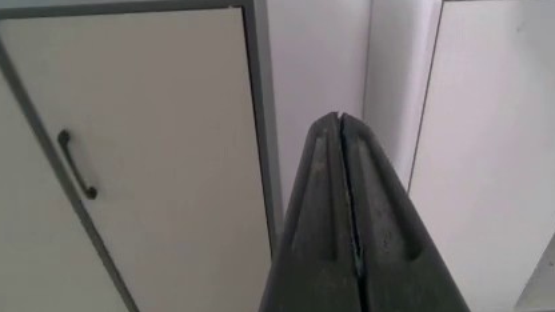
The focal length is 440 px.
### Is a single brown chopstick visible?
no

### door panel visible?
yes

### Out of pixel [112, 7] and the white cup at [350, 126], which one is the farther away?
no white cup in view

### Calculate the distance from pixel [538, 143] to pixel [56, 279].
about 69.2 cm

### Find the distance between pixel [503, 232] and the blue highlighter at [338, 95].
no blue highlighter in this image

